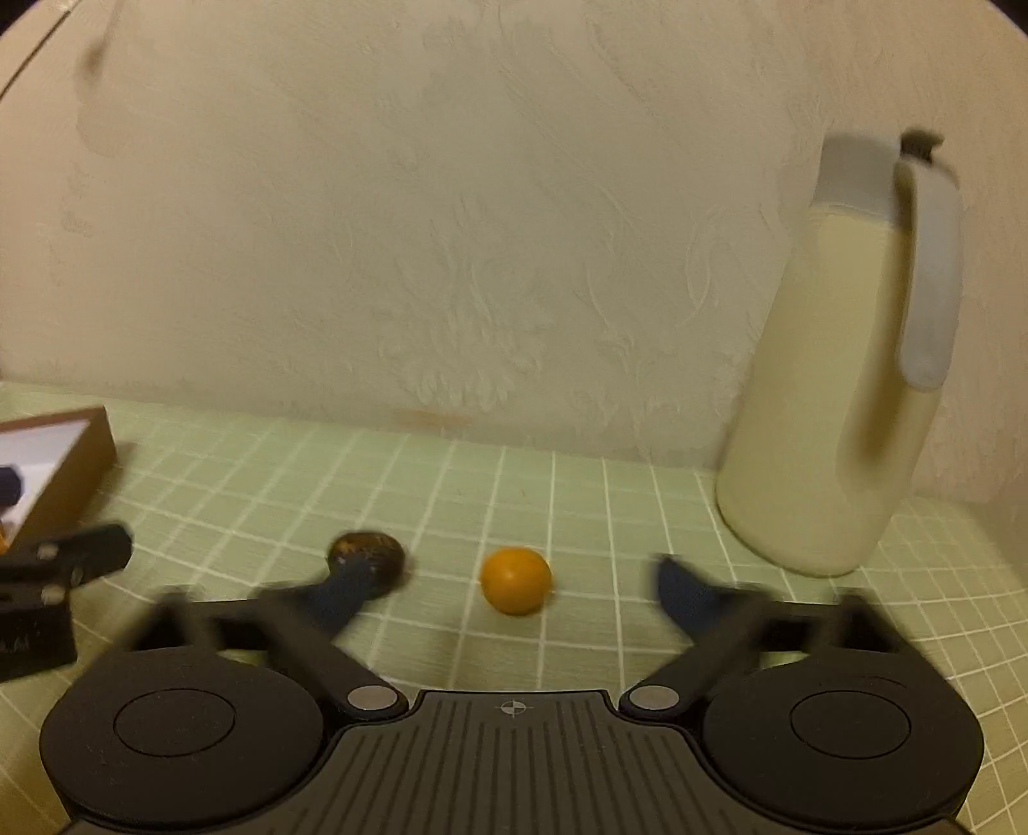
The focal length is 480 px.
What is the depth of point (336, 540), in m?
0.231
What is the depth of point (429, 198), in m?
0.311
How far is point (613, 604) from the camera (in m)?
0.240
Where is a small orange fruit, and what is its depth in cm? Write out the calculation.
Location: (515, 578)
Endpoints: (480, 581), (551, 581)
Apparent size = 551 - 480 = 71 px
True size ≈ 3.4 cm
Distance = focal length · true size / apparent size = 480 · 3.4 / 71 = 23.0 cm
